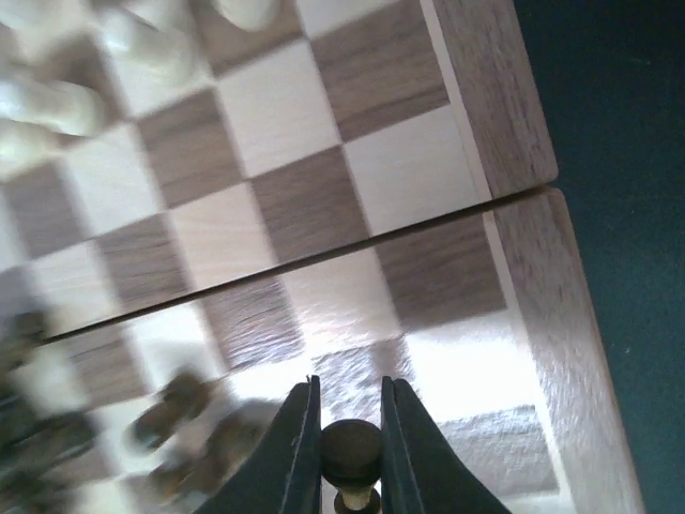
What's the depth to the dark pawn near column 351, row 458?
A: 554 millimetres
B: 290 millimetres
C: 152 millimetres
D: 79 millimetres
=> D
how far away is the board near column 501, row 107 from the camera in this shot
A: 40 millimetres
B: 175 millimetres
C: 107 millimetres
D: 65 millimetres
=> C
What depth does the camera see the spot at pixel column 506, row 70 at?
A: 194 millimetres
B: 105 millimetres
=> B
